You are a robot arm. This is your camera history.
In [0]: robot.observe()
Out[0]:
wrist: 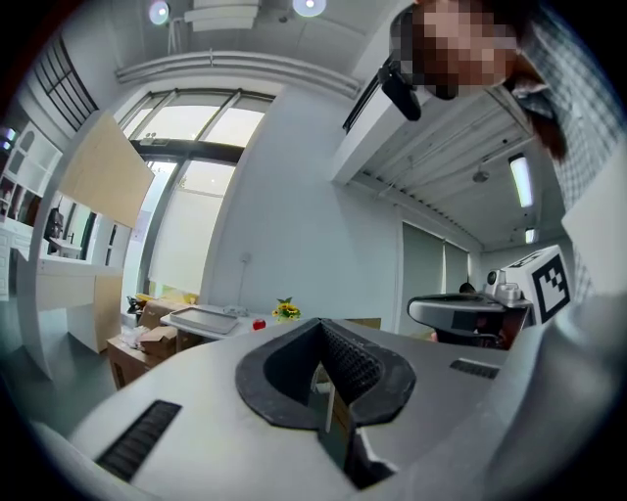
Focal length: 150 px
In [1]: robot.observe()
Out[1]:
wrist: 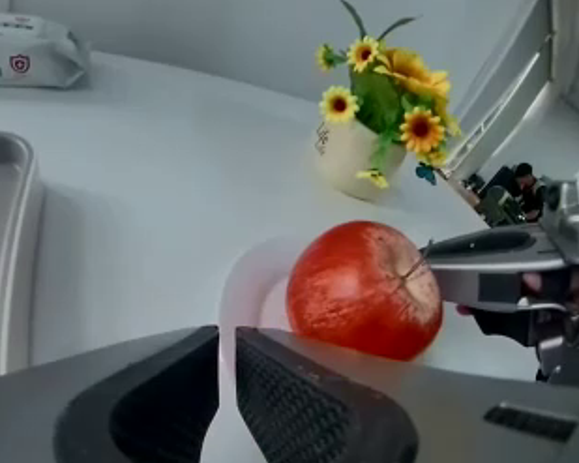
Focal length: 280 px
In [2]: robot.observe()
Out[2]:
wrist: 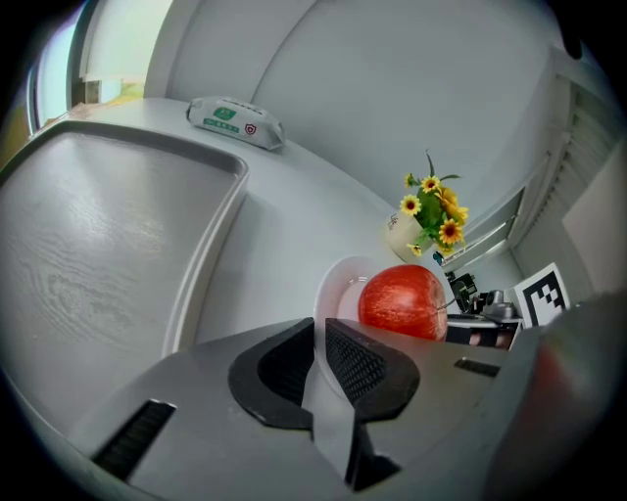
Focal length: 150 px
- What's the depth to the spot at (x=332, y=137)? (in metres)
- Approx. 0.44 meters
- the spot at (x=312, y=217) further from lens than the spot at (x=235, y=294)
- Yes
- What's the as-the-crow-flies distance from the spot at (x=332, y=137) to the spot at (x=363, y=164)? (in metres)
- Approx. 0.17 meters
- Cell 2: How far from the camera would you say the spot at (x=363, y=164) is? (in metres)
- Approx. 0.52 meters
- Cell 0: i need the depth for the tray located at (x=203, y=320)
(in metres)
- Approx. 0.71 meters
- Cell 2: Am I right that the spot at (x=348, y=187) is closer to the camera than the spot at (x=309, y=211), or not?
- No
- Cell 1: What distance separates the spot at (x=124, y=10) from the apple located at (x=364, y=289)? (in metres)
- Approx. 0.54 meters
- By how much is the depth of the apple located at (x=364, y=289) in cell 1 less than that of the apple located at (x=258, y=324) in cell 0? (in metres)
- 0.66 meters
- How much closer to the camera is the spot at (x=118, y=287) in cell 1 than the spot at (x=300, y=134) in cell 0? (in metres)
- 1.67 meters
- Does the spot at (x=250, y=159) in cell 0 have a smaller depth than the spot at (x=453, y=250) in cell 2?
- No
